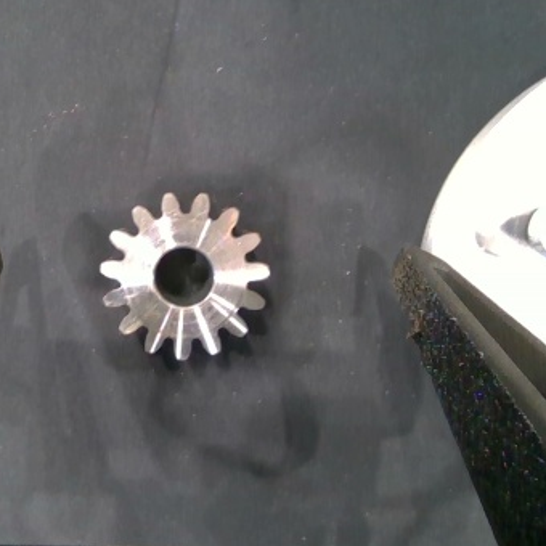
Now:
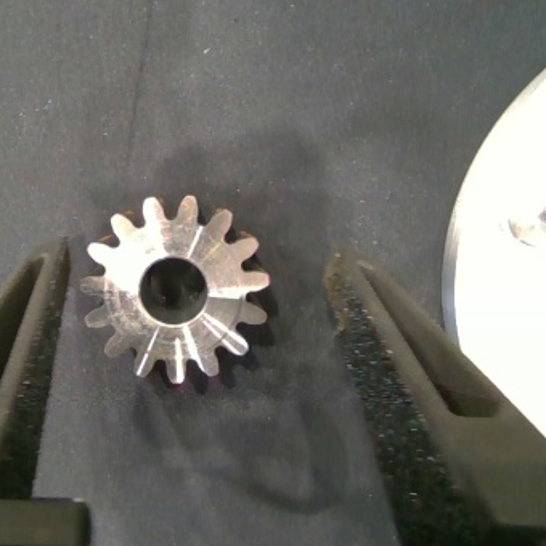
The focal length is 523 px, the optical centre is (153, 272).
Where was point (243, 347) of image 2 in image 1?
[242, 329]
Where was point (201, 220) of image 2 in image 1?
[211, 216]
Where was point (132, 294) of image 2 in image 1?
[147, 278]
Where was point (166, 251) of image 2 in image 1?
[179, 241]
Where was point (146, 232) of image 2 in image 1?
[162, 223]
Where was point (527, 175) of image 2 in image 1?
[491, 193]
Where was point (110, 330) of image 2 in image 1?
[125, 309]
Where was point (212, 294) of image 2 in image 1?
[218, 281]
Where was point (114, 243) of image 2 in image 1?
[134, 232]
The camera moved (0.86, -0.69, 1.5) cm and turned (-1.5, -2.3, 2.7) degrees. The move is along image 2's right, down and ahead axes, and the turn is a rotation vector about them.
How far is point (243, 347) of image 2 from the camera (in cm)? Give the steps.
Same point in image 1: (242, 329)
Lens distortion: small
With the camera's turn undone = (242, 329) rotated by (1.5, 2.3, -2.7) degrees = (266, 311)
Disparity in y = 311 - 347 = -36 px
Pixels from centre = 311 - 272 = 39 px
Depth = (focal length * move down - pixels from centre * move ahead) / disparity = (523 * (-0.69) - 39 * 1.5) / (-36) = (-360.87 - 58.5) / (-36) = -419.37 / (-36) = 11.6 cm
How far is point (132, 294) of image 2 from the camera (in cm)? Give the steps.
Same point in image 1: (147, 278)
Lens distortion: small
With the camera's turn undone = (147, 278) rotated by (1.5, 2.3, -2.7) degrees = (168, 264)
Disparity in x = 168 - 132 = 36 px
Pixels from centre = 168 - 153 = 15 px
Depth = (focal length * move right - pixels from centre * move ahead) / disparity = (523 * 0.86 - 15 * 1.5) / 36 = (449.78 - 22.5) / 36 = 427.28 / 36 = 11.9 cm
